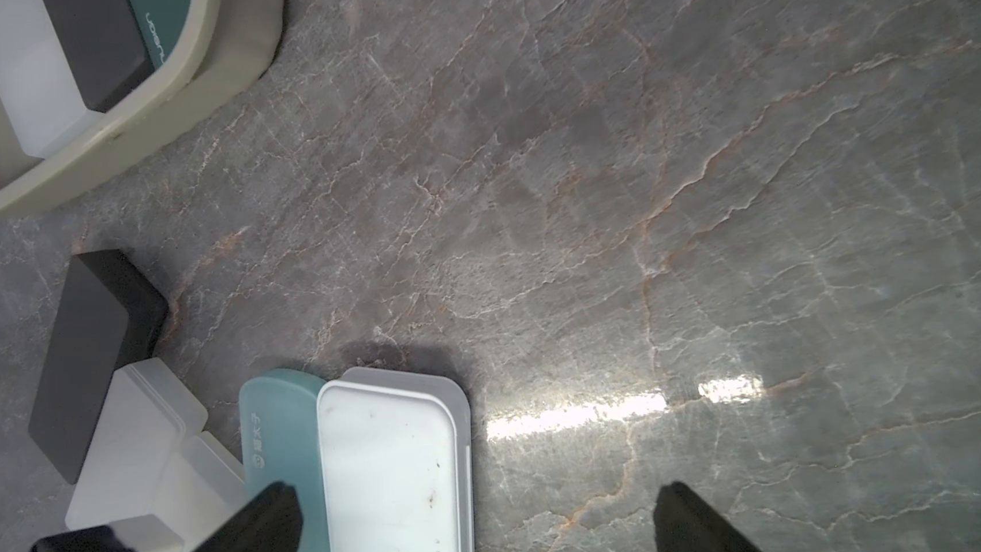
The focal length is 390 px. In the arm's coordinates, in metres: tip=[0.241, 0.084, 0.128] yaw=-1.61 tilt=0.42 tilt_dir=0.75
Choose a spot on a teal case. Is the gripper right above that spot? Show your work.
Teal case: at (275, 395)
Spot straight below the gripper: (542, 352)
Offset right in the picture ≈ -0.167 m
Offset up in the picture ≈ -0.040 m
Picture right, in the arm's axes = (cos(yaw), sin(yaw)) = (cos(-1.61), sin(-1.61)) = (-0.039, -0.999)
Picture up, in the arm's axes = (-sin(yaw), cos(yaw)) = (0.999, -0.039)
Move = offset right · picture right + offset up · picture up = -0.167 · (-0.039, -0.999) + (-0.040) · (0.999, -0.039) = (-0.033, 0.168) m
New position = tip + move = (0.241, 0.084) + (-0.033, 0.168) = (0.208, 0.252) m
Distance to move = √((-0.033)² + 0.168²) = 0.171 m
Lined up (within 0.02 m)? 0.171 ≥ 0.02, so no
